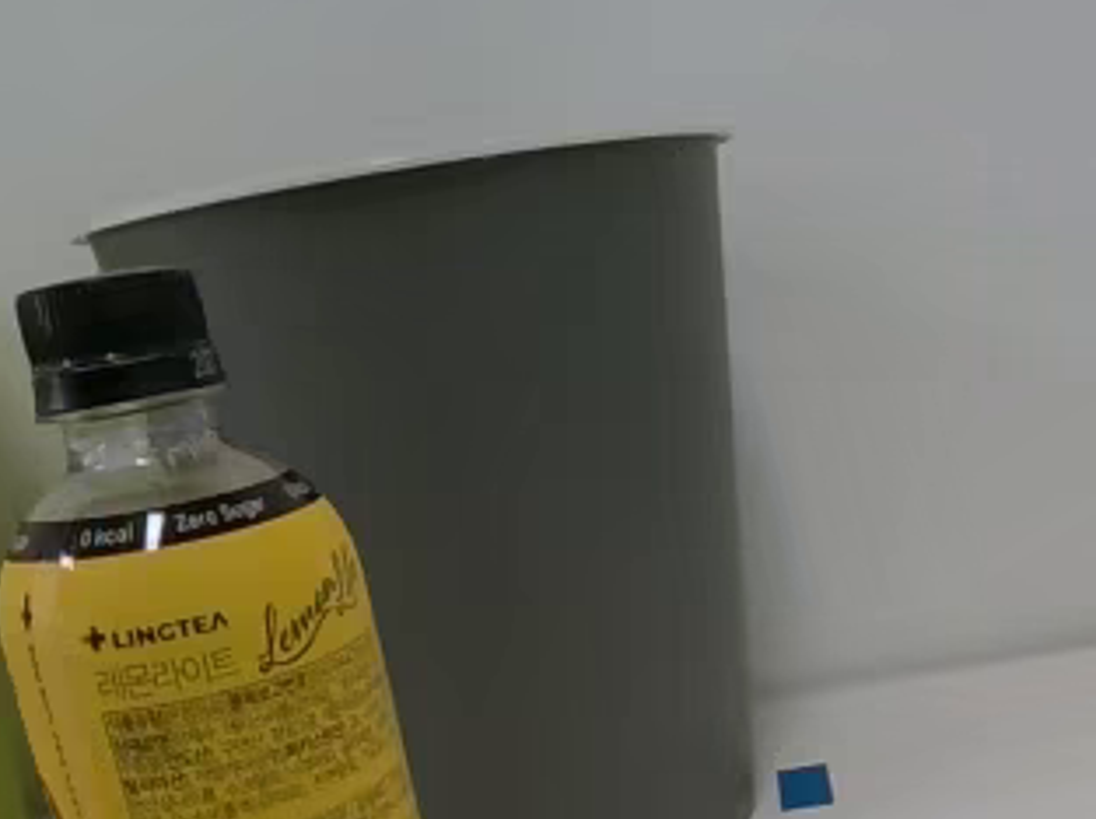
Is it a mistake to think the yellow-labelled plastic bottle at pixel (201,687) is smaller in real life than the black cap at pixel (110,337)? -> yes
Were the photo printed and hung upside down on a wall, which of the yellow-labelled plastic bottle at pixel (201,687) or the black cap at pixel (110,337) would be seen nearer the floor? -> the black cap
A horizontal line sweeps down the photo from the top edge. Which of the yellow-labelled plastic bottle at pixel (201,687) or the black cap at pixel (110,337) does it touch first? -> the black cap
